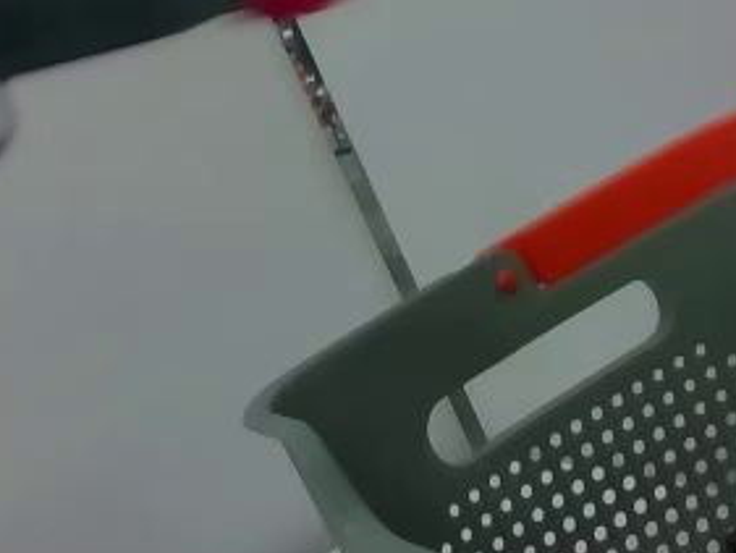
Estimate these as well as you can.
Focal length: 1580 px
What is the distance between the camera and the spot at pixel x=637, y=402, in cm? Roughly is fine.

62 centimeters

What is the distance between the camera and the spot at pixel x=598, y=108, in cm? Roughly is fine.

76 centimeters

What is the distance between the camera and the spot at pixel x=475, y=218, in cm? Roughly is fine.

90 centimeters

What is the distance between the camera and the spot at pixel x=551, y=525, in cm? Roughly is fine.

60 centimeters

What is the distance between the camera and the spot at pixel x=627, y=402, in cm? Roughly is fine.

62 centimeters

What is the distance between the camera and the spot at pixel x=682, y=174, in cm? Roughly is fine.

62 centimeters

